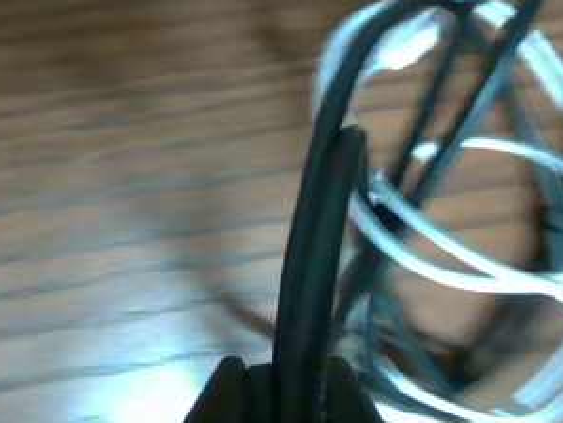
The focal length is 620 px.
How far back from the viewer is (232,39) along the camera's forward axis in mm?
170

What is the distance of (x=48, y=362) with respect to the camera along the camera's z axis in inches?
6.68

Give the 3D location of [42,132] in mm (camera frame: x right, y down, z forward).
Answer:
(-62, -21, 160)

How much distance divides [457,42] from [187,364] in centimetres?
12.7

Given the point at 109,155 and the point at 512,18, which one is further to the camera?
the point at 512,18

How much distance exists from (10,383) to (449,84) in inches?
6.05

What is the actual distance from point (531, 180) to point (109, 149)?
5.38 inches

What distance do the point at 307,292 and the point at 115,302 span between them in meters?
0.099

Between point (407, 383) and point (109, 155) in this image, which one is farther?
point (407, 383)

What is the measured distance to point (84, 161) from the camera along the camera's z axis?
6.46 inches

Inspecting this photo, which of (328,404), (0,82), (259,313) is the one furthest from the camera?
(259,313)

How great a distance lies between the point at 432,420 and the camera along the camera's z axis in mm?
204

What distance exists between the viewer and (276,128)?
0.584 feet

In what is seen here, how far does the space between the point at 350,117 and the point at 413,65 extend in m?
0.026

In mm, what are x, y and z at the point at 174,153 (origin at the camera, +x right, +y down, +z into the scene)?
(-30, -16, 171)

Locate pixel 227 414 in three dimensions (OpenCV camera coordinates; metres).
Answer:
(-0.007, 0.024, 0.076)

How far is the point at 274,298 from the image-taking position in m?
0.186

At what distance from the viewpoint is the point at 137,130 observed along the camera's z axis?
0.547 feet

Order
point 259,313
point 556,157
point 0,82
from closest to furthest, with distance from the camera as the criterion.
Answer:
point 0,82, point 259,313, point 556,157

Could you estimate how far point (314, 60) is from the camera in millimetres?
178

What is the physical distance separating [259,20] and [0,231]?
0.294ft

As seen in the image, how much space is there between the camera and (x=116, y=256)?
171mm
